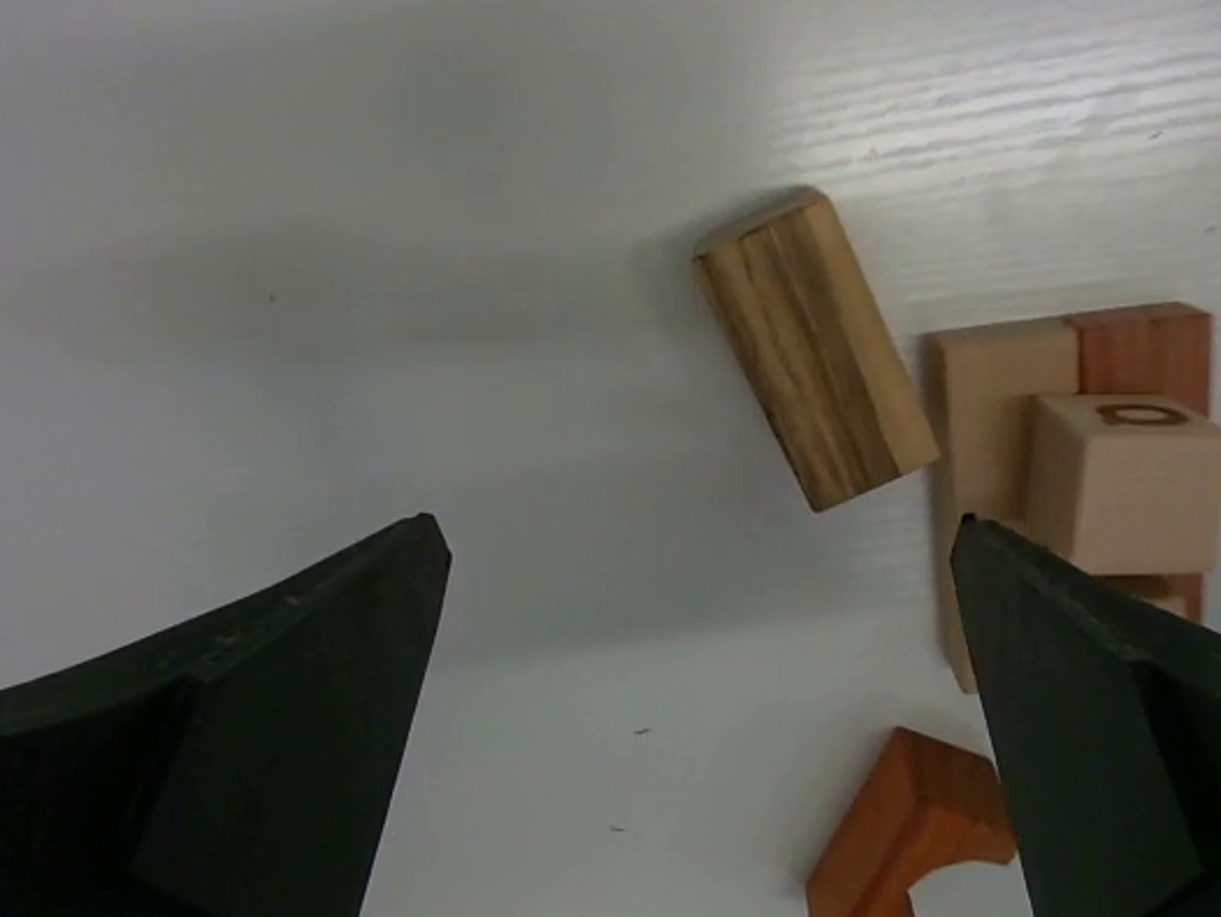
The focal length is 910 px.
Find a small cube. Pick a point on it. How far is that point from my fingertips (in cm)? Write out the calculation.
Where the fingertips would meet: at (693, 537), depth: about 14.9 cm
Small cube: at (1131, 470), depth: about 17.4 cm
Forward = object depth - fingertip depth = 17.4 - 14.9 = 2.5 cm
Right of the fingertips: about 8.3 cm
Down from the fingertips: about -1.0 cm
Total distance = sqrt(forward^2 + right^2 + down^2) = sqrt(2.5^2 + 8.3^2 + (-1.0)^2) = 8.7 cm
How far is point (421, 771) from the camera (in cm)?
24.4
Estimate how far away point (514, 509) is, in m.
0.221
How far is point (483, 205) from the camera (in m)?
0.199
